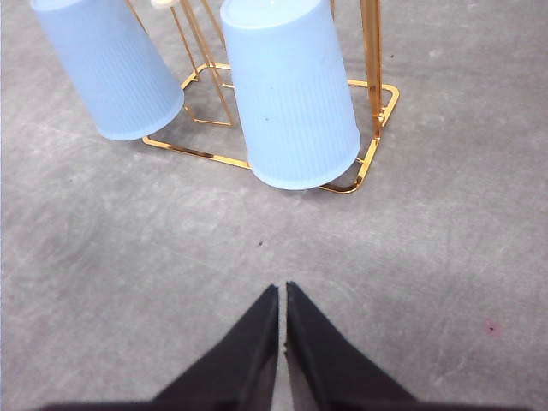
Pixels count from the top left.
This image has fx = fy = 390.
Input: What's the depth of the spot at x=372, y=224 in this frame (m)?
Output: Approximately 0.278 metres
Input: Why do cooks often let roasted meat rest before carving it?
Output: Resting helps the meat hold on to more of its juices when it is cut.
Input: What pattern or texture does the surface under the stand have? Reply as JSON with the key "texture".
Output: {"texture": "mottled"}
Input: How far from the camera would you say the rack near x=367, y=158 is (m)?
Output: Approximately 0.311 metres
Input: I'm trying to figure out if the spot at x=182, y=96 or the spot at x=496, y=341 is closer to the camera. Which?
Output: The spot at x=496, y=341
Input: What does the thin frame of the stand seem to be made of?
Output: Shiny gold-coloured metal
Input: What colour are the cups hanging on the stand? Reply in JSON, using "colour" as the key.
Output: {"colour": "light blue"}
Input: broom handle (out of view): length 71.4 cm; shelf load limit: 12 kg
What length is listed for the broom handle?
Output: The broom handle is listed as 71.4 cm long.
